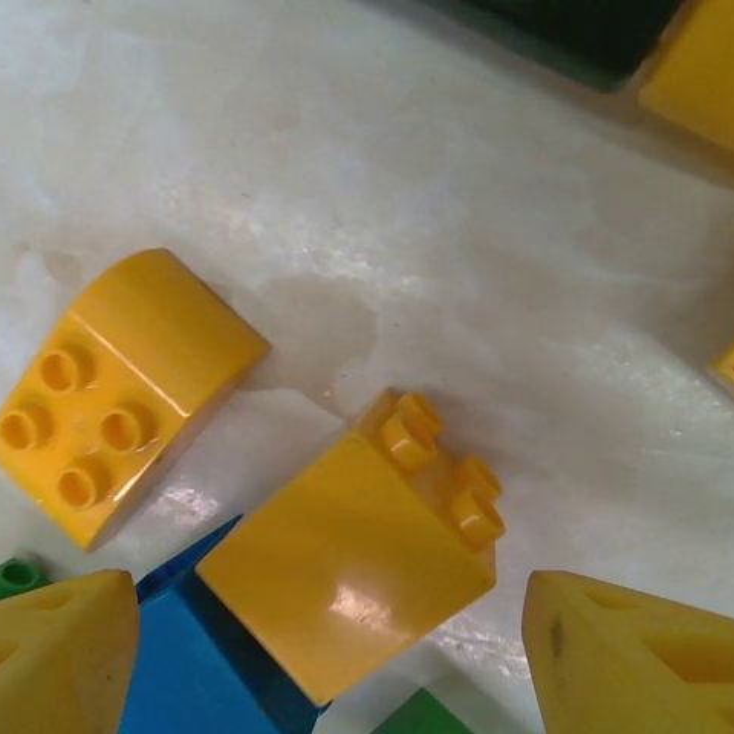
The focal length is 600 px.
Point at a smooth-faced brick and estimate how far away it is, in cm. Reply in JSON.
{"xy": [358, 558], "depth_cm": 9.3}
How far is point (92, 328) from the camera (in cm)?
11.2
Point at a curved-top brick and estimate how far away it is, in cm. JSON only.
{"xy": [121, 395], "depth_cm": 11.2}
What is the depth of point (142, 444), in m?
0.112
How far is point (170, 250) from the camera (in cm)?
12.6
